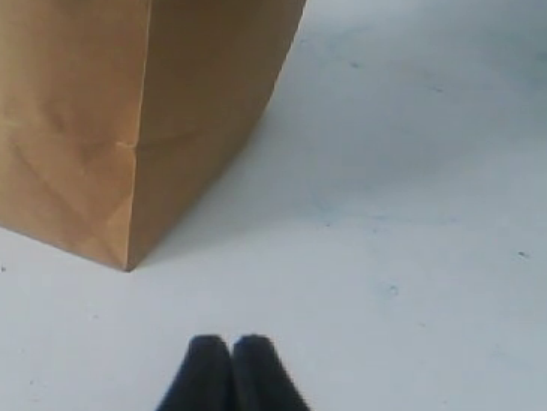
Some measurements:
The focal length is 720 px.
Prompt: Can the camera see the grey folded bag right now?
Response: nope

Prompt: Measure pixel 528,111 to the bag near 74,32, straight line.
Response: Best guess: 31.0 centimetres.

